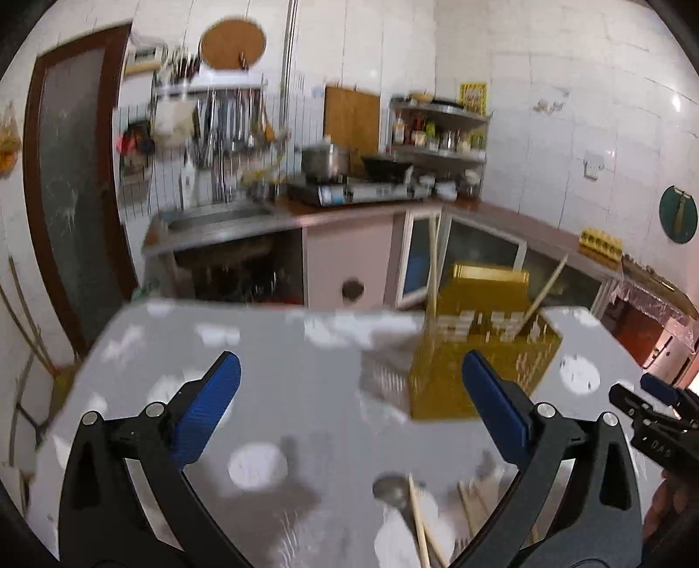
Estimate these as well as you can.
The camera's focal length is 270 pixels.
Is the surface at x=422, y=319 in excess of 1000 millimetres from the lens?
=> no
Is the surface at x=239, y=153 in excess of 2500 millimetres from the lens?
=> no
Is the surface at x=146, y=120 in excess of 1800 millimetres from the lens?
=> no
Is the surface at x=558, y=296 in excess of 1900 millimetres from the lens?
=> no
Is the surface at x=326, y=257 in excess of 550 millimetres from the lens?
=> yes
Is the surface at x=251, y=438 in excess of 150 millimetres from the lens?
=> yes
